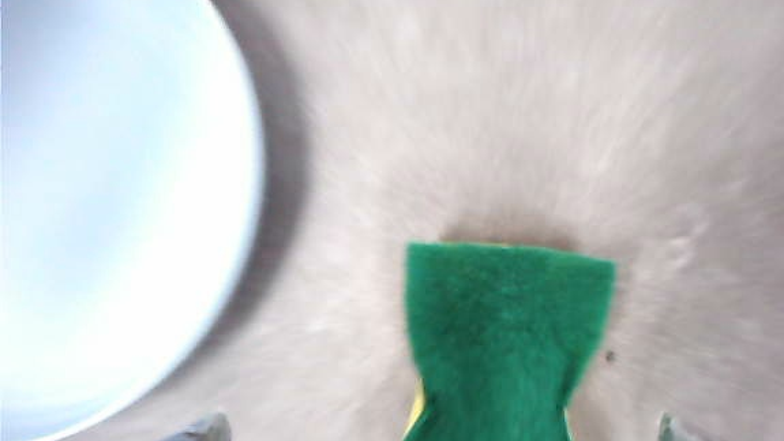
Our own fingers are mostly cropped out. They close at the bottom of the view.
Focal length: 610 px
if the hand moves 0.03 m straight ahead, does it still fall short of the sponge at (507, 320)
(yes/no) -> yes
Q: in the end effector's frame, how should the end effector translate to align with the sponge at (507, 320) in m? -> right by 0.019 m, then up by 0.002 m
